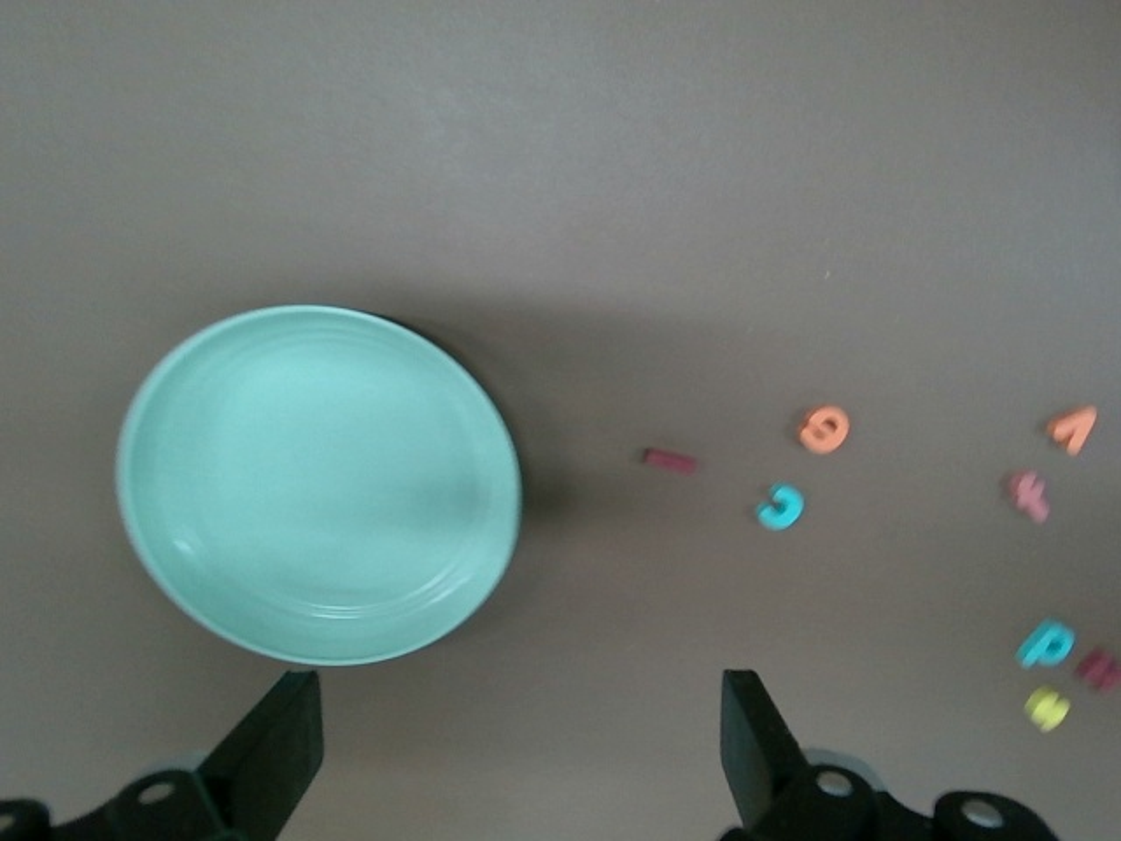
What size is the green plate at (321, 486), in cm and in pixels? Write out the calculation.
True size ≈ 19.7 cm
Edge pixels: (118, 486), (519, 486)
Size in pixels = 519 - 118 = 401 px
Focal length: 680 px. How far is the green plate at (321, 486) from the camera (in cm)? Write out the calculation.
Depth = focal length * true size / size in pixels = 680 * 19.7 / 401 = 33.4 cm
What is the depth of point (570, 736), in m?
0.430
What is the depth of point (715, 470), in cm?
38.6
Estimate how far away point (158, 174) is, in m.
0.318
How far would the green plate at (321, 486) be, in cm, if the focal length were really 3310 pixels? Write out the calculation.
Depth = focal length * true size / size in pixels = 3310 * 19.7 / 401 = 162.6 cm
